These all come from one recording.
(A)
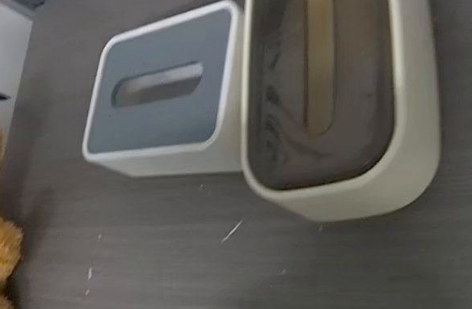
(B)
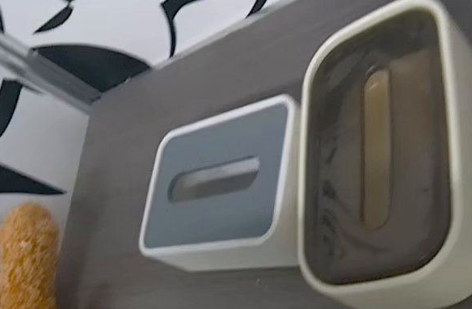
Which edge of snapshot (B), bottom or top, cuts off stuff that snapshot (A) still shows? bottom
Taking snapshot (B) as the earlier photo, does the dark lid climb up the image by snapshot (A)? yes
